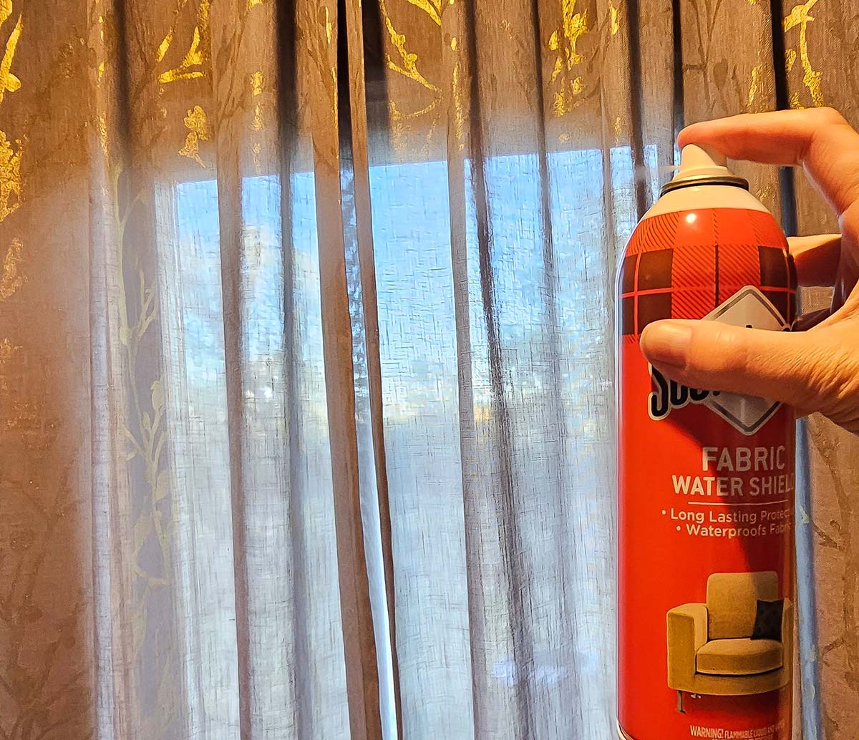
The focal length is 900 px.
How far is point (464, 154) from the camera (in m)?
0.496
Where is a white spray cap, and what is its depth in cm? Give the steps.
Pixel: (701, 168)
Opposite edges: (678, 168), (747, 183)
Apparent size = √((747 - 678)² + (183 - 168)²) = 71 px
Physical size ≈ 2.7 cm
Depth = focal length × physical size / apparent size = 900 × 2.7 / 71 = 34.2 cm
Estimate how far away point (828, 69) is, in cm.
46.2
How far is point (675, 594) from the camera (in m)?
0.323
